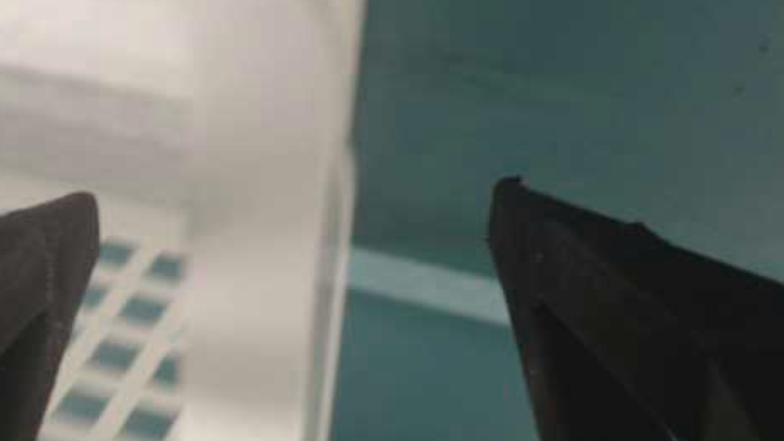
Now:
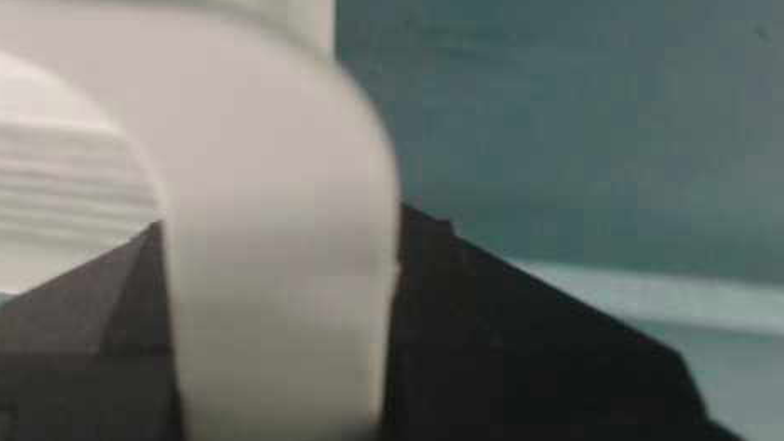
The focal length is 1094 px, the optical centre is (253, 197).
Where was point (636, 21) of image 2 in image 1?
[591, 65]
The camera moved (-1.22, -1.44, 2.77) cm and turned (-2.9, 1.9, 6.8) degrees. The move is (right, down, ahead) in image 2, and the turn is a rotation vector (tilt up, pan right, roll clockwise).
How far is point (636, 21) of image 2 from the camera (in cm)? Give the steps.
Match in image 1: (591, 65)
Lens distortion: small
With the camera's turn undone = (591, 65) rotated by (2.9, -1.9, -6.8) degrees = (533, -27)
Disparity in x = 533 - 636 = -103 px
Pixels from centre = 533 - 253 = 280 px
Depth = (focal length * move right - pixels from centre * move ahead) / disparity = (1094 * (-1.22) - 280 * 2.77) / (-103) = (-1334.68 - 775.6) / (-103) = -2110.28 / (-103) = 20.5 cm
